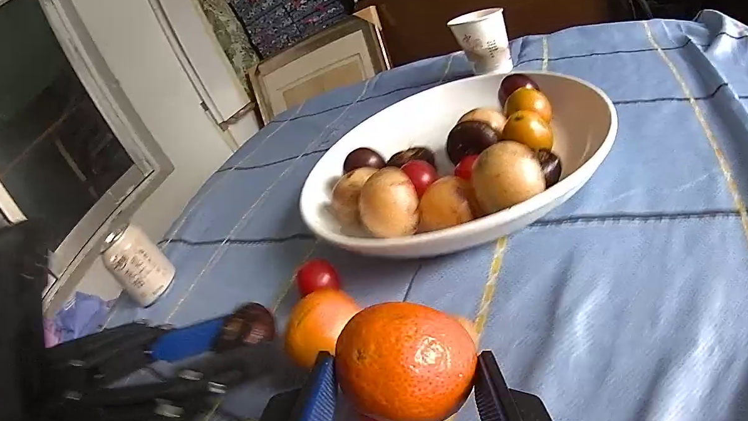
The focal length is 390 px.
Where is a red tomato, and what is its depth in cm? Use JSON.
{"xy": [316, 275], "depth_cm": 24.4}
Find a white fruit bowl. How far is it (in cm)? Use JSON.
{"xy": [584, 123], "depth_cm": 26.5}
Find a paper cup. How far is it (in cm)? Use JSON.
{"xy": [479, 32], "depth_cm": 41.2}
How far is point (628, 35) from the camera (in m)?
0.409
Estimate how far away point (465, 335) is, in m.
0.116
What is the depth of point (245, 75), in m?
1.506
